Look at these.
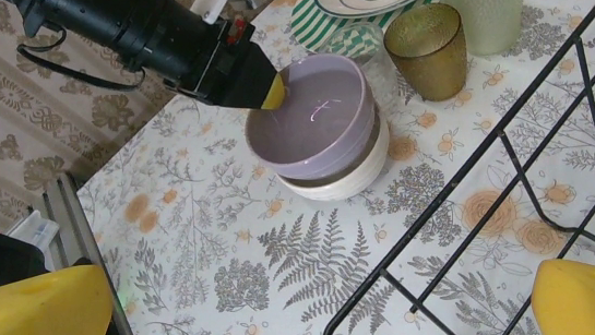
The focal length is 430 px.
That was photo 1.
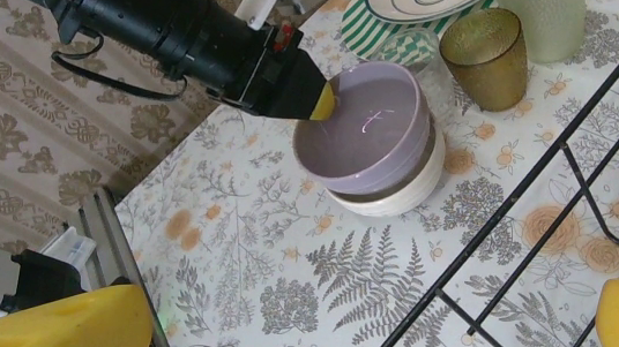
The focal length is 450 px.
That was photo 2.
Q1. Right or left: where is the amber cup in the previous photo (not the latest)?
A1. right

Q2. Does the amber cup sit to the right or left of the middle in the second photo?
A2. right

